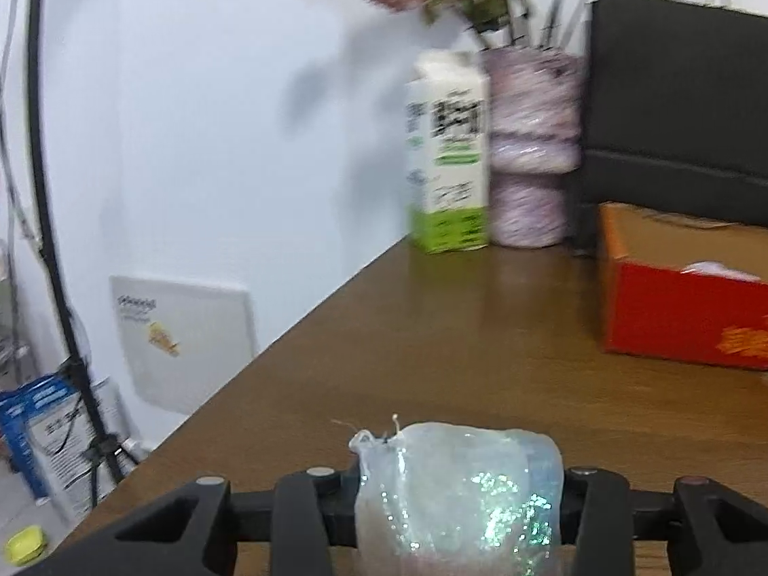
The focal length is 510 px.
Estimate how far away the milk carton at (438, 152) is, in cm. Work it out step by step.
Physical size ≈ 9.2 cm
Edges: (407, 152), (487, 152)
Apparent size = 487 − 407 = 80 px
Depth = focal length × physical size / apparent size = 510 × 9.2 / 80 = 58.6 cm
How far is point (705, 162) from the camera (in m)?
0.512
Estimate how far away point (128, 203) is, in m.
0.878
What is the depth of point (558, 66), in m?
0.507
